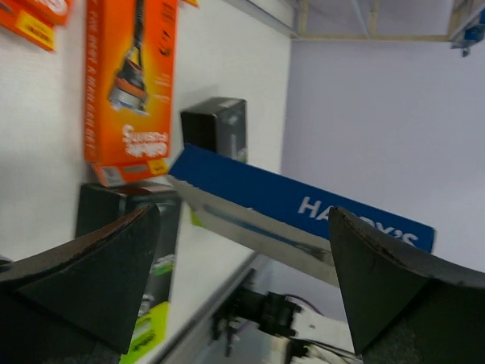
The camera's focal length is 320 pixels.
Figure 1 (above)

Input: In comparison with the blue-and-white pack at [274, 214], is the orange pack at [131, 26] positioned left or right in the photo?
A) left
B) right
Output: A) left
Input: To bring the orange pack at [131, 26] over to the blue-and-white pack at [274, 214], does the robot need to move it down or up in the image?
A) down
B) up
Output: A) down
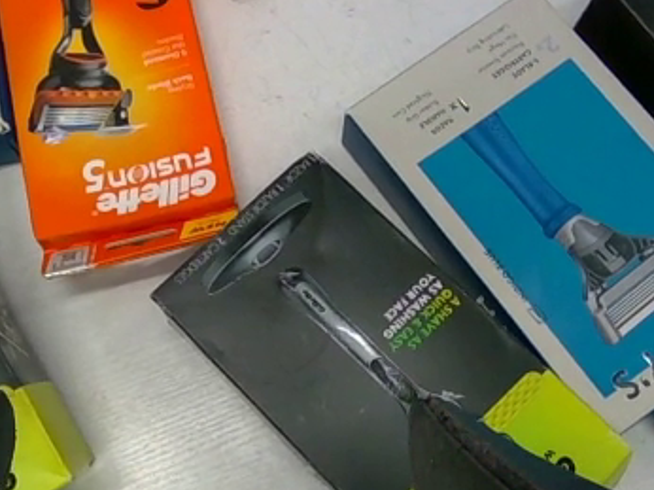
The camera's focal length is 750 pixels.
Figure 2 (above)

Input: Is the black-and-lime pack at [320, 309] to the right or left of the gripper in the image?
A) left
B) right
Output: B) right
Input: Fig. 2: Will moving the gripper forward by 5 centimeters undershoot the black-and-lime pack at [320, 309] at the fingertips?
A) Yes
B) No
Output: A) Yes
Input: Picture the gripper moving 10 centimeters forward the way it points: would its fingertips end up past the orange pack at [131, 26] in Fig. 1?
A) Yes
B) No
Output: B) No
